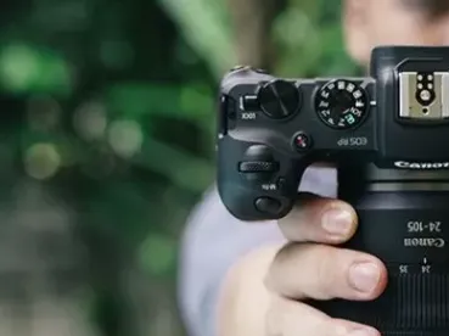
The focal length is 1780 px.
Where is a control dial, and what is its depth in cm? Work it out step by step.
Location: (341, 104)
Opposite edges: (314, 101), (366, 106)
Span in pixels = sqrt((366 - 314)^2 + (106 - 101)^2) = 52 px
True span: about 2.1 cm
Distance from the camera = focal length * true span / span in pixels = 1780 * 2.1 / 52 = 71.9 cm
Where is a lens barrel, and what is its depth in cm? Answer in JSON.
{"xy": [430, 312], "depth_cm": 72.8}
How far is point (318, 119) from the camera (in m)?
0.719
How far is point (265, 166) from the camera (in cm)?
72.1
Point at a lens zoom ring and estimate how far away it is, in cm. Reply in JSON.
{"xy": [433, 302], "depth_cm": 72.9}
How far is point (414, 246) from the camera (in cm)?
72.7
